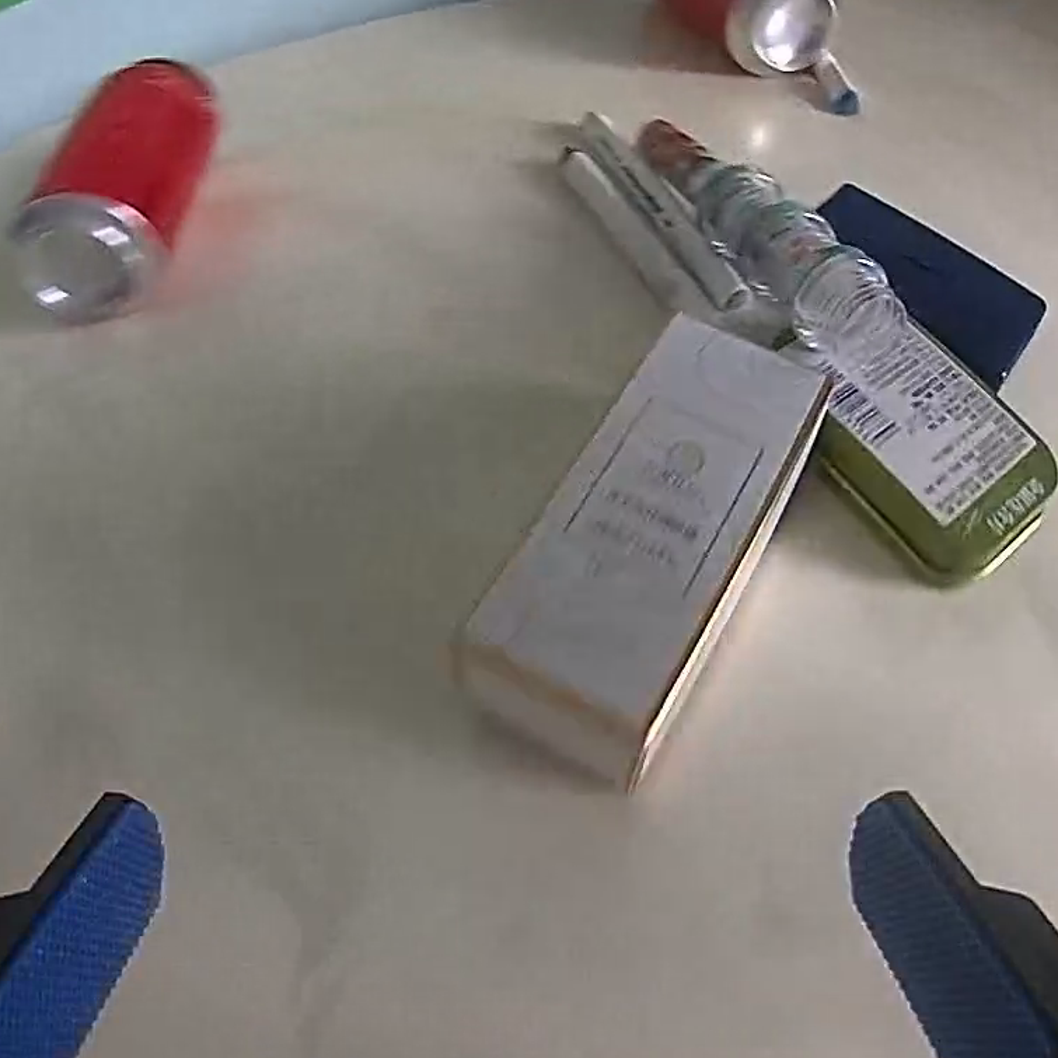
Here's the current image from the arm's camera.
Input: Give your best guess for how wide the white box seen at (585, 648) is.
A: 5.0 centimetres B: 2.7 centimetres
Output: A
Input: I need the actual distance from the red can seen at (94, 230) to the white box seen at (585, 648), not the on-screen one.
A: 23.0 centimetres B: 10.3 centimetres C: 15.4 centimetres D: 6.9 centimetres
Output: A
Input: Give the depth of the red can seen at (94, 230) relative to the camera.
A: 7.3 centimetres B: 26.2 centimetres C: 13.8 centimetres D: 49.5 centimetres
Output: B
